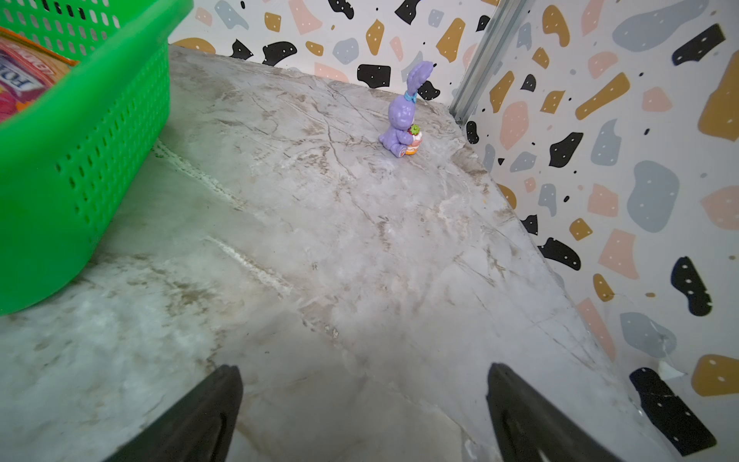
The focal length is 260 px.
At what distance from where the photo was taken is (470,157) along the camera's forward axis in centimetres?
34.7

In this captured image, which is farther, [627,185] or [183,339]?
[627,185]

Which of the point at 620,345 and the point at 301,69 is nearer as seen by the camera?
the point at 620,345

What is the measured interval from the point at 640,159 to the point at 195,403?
0.375m

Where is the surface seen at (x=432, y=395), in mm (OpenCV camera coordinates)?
(41, 92, 155)

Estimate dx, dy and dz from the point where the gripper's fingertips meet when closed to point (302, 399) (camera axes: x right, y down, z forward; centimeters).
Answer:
(-3.3, 3.3, 4.1)

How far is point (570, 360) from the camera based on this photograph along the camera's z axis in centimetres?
19.6

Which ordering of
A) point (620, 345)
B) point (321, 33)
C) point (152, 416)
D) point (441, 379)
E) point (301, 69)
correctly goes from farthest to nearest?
point (301, 69)
point (321, 33)
point (620, 345)
point (441, 379)
point (152, 416)

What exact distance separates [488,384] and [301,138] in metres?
0.254

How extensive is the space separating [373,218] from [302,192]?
0.215ft

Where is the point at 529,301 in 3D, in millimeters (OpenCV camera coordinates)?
(141, 57, 221)

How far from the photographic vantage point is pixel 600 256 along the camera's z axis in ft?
0.903

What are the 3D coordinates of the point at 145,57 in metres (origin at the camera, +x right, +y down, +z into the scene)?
(-0.104, -0.076, 0.122)

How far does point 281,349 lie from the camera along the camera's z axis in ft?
0.486

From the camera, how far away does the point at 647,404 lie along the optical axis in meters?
0.233

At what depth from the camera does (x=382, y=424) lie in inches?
5.48

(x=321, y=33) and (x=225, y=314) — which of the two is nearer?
(x=225, y=314)

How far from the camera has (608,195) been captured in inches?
10.65

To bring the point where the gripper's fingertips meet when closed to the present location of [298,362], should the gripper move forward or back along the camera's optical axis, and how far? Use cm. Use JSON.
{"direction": "forward", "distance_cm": 5.1}

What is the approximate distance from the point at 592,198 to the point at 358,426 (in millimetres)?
321

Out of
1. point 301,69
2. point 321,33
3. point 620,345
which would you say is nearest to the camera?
point 620,345

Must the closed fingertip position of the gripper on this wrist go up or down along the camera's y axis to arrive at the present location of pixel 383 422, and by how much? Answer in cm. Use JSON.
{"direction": "down", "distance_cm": 4.6}

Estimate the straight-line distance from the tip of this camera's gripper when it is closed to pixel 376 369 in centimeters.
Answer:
6.6

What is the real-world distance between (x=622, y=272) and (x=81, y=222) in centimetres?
41.8

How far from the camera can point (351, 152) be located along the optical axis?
0.283 metres

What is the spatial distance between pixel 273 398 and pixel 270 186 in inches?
5.85

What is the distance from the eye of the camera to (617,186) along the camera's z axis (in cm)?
26.4
